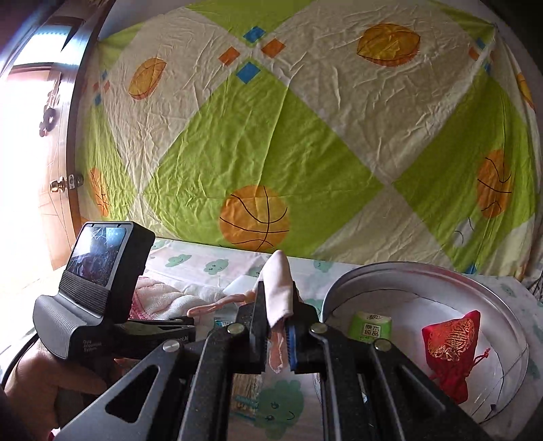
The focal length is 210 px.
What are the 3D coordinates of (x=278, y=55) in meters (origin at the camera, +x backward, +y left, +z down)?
(-0.284, -0.009, -0.331)

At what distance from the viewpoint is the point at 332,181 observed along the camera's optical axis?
34.8cm

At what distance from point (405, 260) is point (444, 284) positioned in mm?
141

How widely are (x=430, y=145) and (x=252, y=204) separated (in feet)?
1.191

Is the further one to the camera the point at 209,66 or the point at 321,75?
the point at 209,66

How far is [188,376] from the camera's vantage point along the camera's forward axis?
0.061m

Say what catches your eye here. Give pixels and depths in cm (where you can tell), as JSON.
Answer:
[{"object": "pale pink cloth", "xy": [278, 285], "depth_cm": 10.3}, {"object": "wooden door", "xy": [58, 190]}, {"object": "green basketball-print sheet", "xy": [272, 153], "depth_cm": 35.2}, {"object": "red embroidered pouch", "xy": [455, 343]}, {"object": "green packet", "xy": [372, 326], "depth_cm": 19.6}, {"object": "round cookie tin", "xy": [519, 343]}]

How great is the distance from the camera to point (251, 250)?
458 millimetres

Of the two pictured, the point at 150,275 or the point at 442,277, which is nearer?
the point at 442,277

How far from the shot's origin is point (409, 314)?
242 millimetres

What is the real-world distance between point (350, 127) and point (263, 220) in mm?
238

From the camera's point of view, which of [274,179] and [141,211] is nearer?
[274,179]

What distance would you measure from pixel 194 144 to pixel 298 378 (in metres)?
0.433

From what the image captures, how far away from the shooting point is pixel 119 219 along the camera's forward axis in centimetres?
52.0

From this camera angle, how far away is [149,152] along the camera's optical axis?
412 mm

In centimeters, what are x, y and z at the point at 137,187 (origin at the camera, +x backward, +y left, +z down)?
(-45.6, 35.8, -12.1)

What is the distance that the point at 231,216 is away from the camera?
16.43 inches

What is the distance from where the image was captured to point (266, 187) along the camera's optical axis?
0.377 metres
